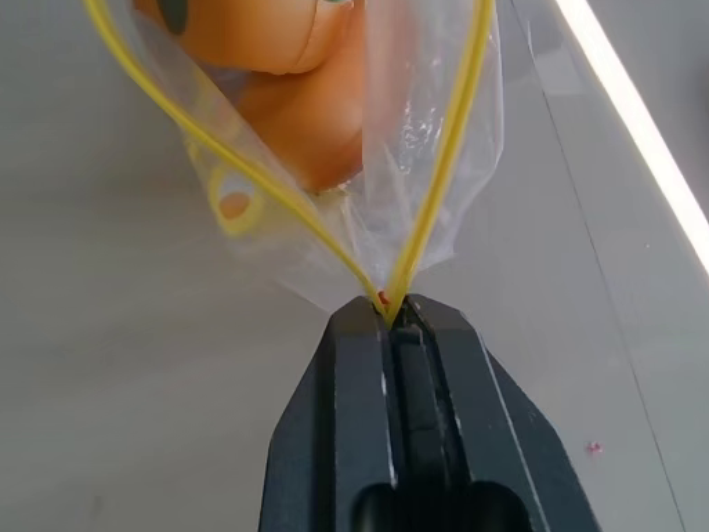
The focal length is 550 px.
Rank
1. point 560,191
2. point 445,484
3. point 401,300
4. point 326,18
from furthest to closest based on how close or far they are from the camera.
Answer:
1. point 560,191
2. point 326,18
3. point 401,300
4. point 445,484

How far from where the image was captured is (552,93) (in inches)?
11.46

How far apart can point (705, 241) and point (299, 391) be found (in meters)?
0.37

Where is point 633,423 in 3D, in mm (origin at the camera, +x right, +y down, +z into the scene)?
(138, 78, 278)

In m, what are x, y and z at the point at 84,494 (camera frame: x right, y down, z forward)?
(-0.068, 0.058, 0.136)

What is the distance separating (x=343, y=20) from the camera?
157 millimetres

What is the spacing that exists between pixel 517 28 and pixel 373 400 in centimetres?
27.3

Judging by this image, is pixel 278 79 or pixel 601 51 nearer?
pixel 278 79

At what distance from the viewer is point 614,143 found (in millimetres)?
317

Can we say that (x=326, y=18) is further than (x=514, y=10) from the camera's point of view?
No

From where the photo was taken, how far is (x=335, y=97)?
0.539 feet

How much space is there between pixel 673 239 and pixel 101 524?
13.10 inches

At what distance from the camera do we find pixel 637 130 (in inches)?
13.16

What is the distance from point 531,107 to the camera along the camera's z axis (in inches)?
10.96

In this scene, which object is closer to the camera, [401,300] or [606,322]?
[401,300]

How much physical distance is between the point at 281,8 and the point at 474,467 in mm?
127

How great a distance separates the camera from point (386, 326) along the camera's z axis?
0.09m

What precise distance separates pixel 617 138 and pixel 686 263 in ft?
0.29

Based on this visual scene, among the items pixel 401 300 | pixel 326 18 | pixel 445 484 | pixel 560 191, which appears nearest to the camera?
pixel 445 484

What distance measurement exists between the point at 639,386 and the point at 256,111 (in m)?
0.24

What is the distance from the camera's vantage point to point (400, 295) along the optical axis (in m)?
0.09

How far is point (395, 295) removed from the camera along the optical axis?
0.09 metres

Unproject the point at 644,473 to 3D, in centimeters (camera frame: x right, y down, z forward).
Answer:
(14.3, 10.2, 27.6)
